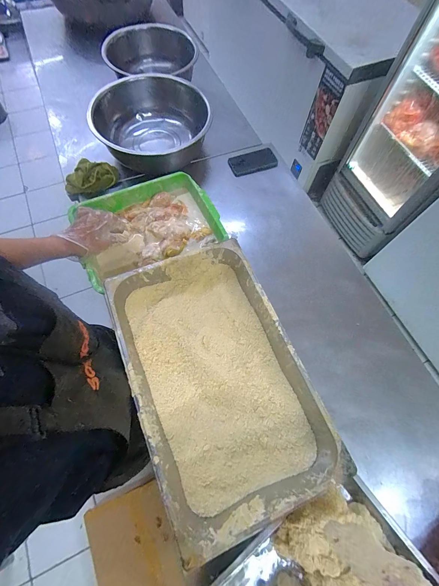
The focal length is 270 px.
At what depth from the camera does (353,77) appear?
51.86 inches

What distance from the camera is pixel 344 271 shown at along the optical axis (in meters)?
0.753

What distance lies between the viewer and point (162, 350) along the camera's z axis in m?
0.624

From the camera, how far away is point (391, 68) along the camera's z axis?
4.014 feet

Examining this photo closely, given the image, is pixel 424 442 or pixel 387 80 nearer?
pixel 424 442

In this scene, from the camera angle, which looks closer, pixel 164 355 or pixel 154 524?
pixel 164 355

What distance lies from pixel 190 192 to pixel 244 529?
74.5 cm

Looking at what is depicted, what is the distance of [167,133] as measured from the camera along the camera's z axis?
95.7 cm

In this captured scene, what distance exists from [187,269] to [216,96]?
909 mm

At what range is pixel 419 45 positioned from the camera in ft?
3.613

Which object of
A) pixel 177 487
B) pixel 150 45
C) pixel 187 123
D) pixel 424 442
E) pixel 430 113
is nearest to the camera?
pixel 177 487

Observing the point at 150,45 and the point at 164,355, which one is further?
the point at 150,45

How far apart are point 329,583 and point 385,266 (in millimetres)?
1473

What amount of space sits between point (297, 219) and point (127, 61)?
3.156ft

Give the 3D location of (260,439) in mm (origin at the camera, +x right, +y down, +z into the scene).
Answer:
(88, 316, 578)

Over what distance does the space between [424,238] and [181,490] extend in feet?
4.828

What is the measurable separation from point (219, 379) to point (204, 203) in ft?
1.490

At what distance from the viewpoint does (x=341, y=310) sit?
0.734 m

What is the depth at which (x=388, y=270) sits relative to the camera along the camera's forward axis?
152.2 cm

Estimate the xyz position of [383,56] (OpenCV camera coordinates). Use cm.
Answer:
(75.4, -109.0, 123.3)

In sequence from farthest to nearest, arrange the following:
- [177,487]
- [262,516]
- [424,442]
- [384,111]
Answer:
1. [384,111]
2. [424,442]
3. [177,487]
4. [262,516]

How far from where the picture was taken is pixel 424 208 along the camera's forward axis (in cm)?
128.4

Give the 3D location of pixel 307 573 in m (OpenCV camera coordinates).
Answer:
(0.161, 0.512, 0.489)
